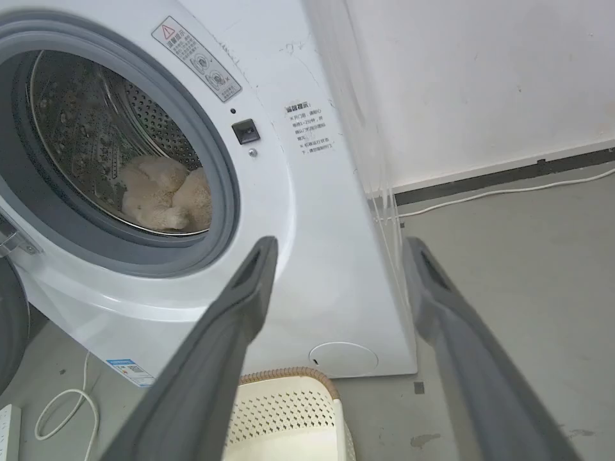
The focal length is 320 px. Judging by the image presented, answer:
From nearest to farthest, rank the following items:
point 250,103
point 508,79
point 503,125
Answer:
point 250,103
point 508,79
point 503,125

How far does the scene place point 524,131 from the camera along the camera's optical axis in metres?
0.74

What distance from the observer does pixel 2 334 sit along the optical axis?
1.548 feet

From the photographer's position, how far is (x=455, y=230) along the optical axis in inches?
30.28

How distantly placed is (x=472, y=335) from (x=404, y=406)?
1.723 feet

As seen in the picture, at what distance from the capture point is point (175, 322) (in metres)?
0.52

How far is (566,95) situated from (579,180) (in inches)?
8.41

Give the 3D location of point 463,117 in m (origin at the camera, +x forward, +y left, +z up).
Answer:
(0.745, -0.386, 0.282)

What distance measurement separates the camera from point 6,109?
0.39 metres

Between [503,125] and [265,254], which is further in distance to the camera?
[503,125]

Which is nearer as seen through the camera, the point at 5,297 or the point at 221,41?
the point at 221,41

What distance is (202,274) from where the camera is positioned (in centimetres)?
46.3

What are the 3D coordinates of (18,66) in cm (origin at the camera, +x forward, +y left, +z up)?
(37.0, 33.8, 19.2)

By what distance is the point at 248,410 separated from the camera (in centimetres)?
51.2

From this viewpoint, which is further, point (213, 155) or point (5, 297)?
point (5, 297)

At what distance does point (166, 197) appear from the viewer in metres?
0.59

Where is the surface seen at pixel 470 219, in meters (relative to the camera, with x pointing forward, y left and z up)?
(0.781, -0.420, 0.030)

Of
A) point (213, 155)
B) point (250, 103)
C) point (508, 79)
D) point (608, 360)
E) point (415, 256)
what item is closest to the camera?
point (415, 256)

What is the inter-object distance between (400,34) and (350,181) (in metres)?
0.55

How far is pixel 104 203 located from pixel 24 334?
234mm

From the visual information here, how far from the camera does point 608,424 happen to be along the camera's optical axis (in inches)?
15.06

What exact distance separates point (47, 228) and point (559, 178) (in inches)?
42.20

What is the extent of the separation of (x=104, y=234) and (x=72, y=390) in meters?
0.58
